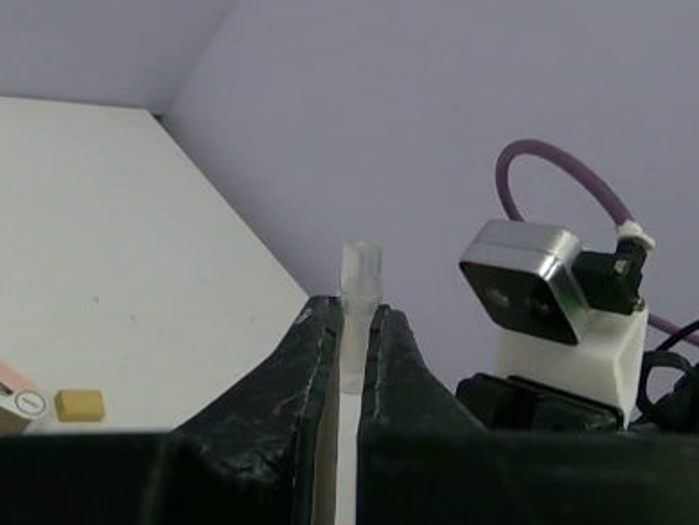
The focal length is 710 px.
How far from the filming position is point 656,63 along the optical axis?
69.9cm

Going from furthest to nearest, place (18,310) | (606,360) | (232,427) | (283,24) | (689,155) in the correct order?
1. (283,24)
2. (689,155)
3. (18,310)
4. (606,360)
5. (232,427)

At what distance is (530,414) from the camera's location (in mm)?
252

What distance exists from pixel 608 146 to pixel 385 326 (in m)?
0.675

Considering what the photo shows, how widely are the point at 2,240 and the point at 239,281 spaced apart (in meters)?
0.263

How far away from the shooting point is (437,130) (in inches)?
32.53

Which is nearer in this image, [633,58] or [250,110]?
[633,58]

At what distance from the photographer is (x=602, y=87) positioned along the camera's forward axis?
2.390 feet

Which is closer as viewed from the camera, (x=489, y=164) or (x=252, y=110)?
(x=489, y=164)

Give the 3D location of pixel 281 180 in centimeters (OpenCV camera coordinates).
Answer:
(-9.0, -10.9, 94.2)

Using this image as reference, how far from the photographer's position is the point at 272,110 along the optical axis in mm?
936

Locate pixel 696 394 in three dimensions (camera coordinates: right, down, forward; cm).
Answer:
(14.1, 5.4, 28.0)

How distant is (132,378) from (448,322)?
1.269 ft

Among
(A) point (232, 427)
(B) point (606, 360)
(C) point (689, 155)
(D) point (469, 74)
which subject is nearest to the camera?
(A) point (232, 427)

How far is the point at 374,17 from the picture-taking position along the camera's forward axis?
2.779 feet

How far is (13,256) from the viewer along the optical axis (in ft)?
2.073

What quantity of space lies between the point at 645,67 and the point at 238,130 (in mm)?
527

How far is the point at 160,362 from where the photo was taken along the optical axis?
64.7 centimetres

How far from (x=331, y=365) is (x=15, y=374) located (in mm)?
474

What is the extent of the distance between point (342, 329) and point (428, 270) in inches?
28.77

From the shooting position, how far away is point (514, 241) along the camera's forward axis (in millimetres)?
253

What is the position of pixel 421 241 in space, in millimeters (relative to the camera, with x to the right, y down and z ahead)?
(88, -25, 854)

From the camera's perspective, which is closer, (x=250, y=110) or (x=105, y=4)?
(x=105, y=4)
